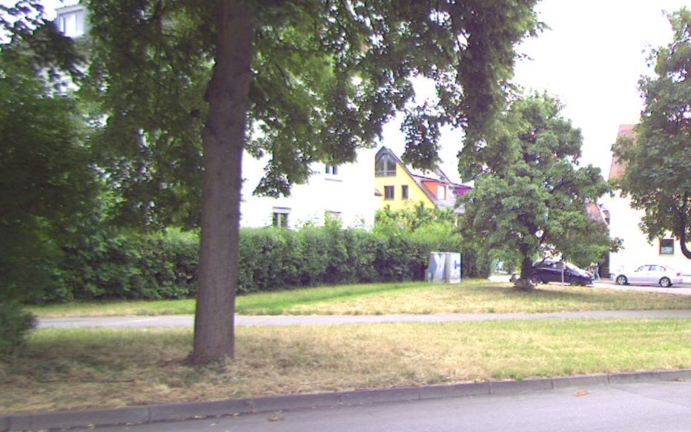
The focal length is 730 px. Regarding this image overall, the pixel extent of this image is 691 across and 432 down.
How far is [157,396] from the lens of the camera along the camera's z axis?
786 centimetres

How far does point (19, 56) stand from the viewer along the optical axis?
8.99 metres

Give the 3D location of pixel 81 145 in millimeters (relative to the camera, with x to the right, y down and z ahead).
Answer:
(-3660, -934, 11301)

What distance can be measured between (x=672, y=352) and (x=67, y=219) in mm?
9426

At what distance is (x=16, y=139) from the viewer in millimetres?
10171

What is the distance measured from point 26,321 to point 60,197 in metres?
2.18

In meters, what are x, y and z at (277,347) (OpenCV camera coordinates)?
(-0.92, 1.79, 10.58)

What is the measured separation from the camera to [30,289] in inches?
381

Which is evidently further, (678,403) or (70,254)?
(70,254)

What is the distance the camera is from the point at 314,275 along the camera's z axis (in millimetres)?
28590

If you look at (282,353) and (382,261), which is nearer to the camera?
(282,353)

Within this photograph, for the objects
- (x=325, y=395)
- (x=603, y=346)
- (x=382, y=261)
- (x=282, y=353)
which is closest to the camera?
(x=325, y=395)

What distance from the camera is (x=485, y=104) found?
937 cm

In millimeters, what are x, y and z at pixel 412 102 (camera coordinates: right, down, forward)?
(1092, -1708, 11659)

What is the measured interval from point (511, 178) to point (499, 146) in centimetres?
1789

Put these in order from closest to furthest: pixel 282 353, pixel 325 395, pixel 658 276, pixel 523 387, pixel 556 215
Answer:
pixel 325 395, pixel 523 387, pixel 282 353, pixel 556 215, pixel 658 276

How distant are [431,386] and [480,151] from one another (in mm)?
3491

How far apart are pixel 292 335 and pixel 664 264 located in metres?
37.6

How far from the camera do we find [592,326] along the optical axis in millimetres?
16186

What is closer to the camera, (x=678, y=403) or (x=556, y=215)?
(x=678, y=403)

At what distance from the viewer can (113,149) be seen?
34.1ft

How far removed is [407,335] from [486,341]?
1.45 m

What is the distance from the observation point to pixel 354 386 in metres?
8.49
